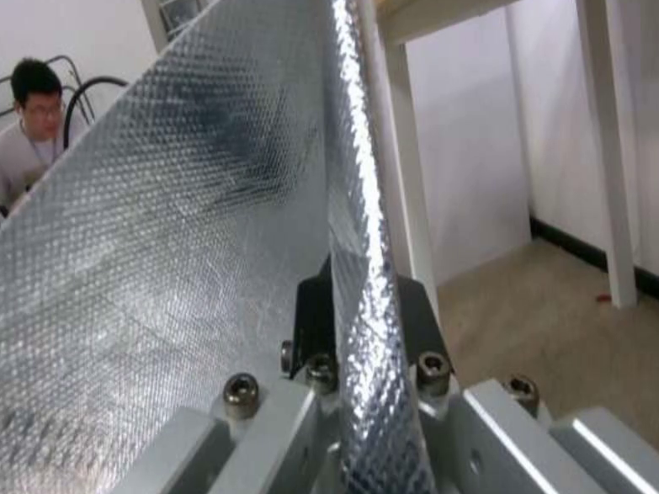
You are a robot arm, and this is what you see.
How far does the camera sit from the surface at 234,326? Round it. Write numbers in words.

seventeen centimetres

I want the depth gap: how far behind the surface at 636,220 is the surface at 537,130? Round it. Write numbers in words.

thirty-one centimetres

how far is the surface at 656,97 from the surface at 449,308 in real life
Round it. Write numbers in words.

sixty-eight centimetres

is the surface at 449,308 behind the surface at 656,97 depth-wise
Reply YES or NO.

YES

